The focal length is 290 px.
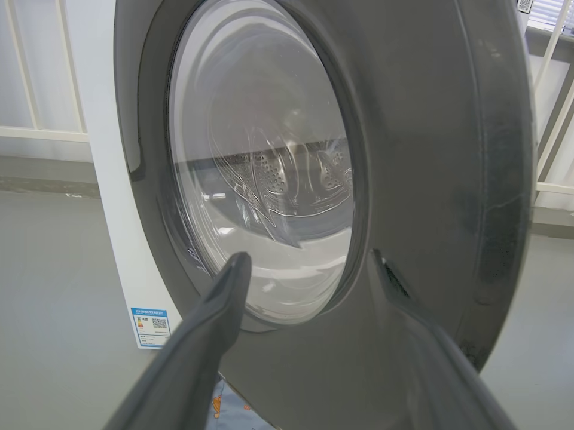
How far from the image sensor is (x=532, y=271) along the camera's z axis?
995mm

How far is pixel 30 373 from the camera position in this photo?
1.928 ft

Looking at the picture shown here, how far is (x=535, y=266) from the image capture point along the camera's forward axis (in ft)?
3.39

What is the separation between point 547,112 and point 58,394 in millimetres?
1790

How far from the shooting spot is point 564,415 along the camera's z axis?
534mm

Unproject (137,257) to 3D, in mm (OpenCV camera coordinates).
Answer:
(-250, 72, 522)

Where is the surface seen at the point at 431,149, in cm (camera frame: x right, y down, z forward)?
(5.6, -2.6, 10.9)

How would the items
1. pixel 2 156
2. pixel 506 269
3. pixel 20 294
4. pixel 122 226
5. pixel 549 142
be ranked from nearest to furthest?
pixel 506 269 < pixel 122 226 < pixel 20 294 < pixel 549 142 < pixel 2 156

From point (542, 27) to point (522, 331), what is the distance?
104.2 centimetres

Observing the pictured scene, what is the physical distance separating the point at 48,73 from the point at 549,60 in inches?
74.45

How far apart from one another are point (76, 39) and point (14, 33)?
1087 millimetres

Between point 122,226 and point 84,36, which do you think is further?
point 122,226

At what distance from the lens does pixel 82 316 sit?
0.72 meters

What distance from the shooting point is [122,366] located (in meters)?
0.61

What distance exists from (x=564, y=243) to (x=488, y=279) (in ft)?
5.25

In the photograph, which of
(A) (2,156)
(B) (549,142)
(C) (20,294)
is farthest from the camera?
(A) (2,156)

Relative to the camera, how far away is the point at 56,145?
1.36 meters

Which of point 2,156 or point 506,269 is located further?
point 2,156

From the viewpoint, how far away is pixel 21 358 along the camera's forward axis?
2.019 feet

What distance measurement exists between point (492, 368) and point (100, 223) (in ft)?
4.09

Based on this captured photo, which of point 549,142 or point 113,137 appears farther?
point 549,142

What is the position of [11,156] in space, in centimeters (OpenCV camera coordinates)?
(-124.1, -26.3, 139.1)

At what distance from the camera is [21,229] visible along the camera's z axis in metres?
1.01
